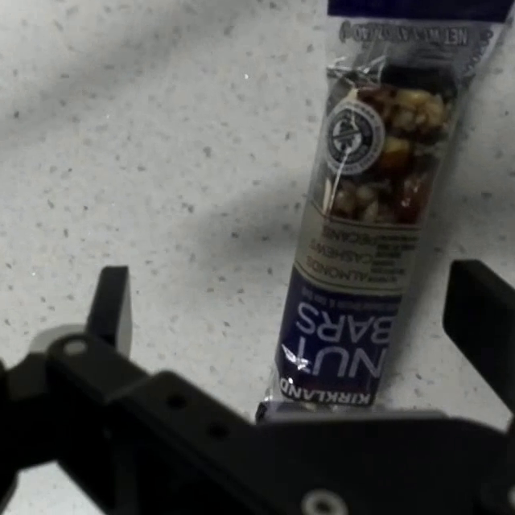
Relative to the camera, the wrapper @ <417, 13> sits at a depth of 14.7 cm.
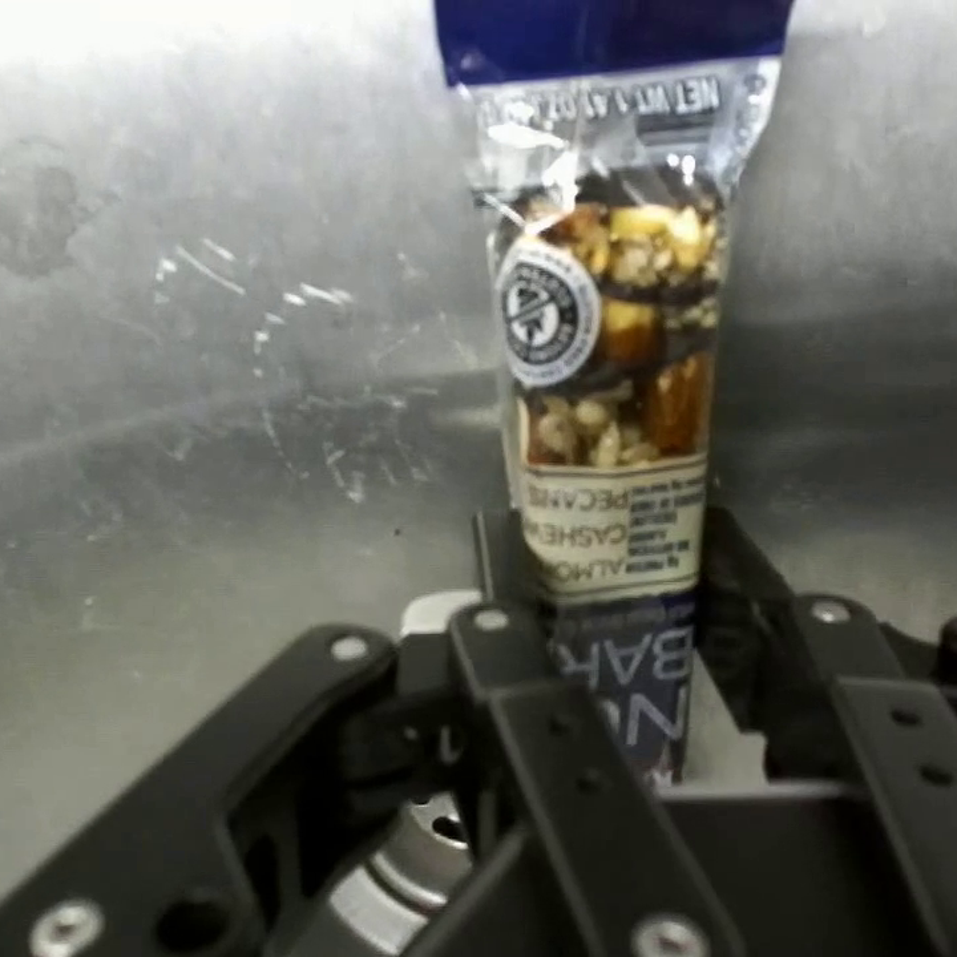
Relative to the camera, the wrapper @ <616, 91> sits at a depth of 12.1 cm.
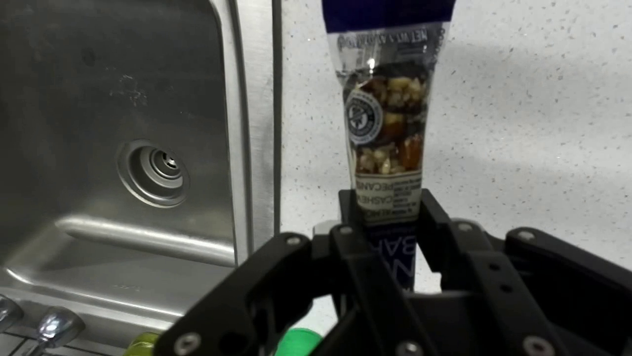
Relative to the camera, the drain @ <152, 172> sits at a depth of 56.8 cm.
